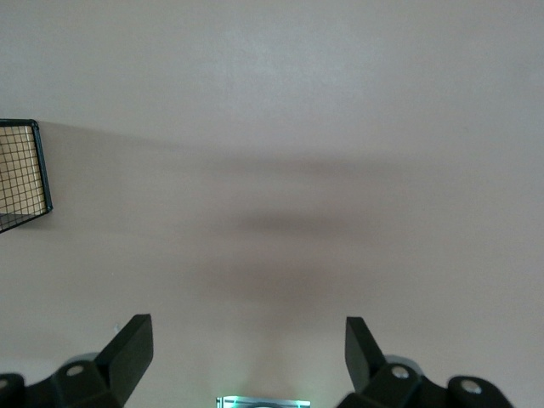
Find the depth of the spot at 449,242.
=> 56.6 cm
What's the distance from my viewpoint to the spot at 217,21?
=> 48.2 cm
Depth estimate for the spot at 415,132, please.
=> 51.6 cm
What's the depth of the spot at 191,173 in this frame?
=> 55.0 cm
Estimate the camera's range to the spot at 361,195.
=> 54.8 cm
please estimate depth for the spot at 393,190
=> 54.4 cm
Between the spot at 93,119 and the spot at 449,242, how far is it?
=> 63.1 cm
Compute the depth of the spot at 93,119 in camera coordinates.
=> 53.1 cm
